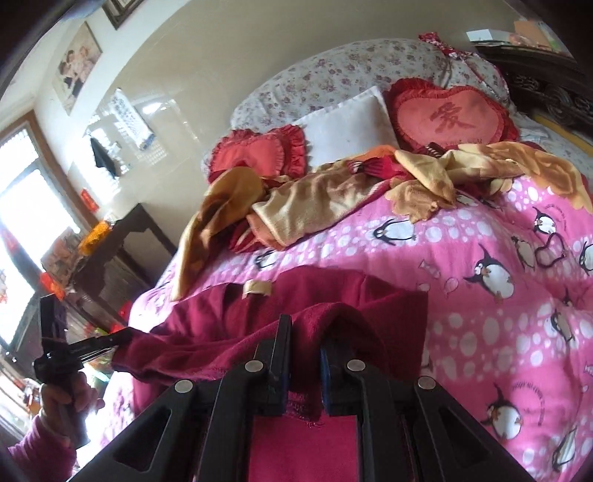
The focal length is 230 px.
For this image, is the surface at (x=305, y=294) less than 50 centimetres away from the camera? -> yes
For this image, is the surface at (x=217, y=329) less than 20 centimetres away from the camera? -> no
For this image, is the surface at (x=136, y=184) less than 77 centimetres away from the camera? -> no
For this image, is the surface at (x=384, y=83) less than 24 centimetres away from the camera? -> no
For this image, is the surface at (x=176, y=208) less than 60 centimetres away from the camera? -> no
